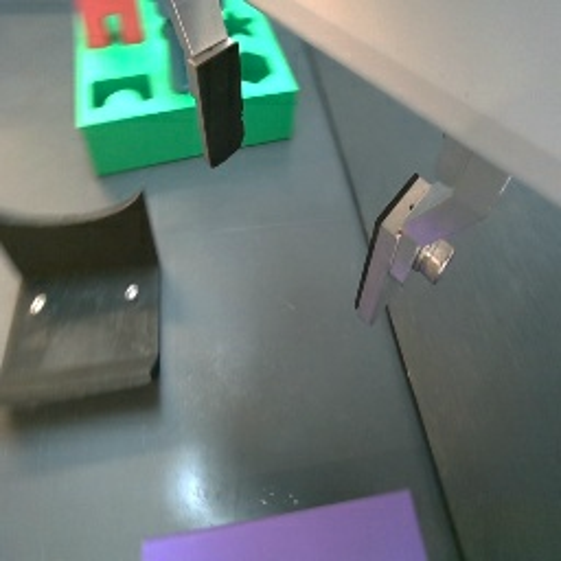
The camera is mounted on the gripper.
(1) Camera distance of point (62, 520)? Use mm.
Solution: Approximately 228 mm.
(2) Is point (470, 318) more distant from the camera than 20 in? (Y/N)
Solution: N.
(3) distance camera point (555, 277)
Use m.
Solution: Approximately 0.231 m.
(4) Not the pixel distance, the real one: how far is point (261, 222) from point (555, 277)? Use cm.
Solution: Approximately 24.5 cm.
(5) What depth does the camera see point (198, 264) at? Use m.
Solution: Approximately 0.329 m.
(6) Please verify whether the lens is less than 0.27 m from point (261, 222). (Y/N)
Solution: N.
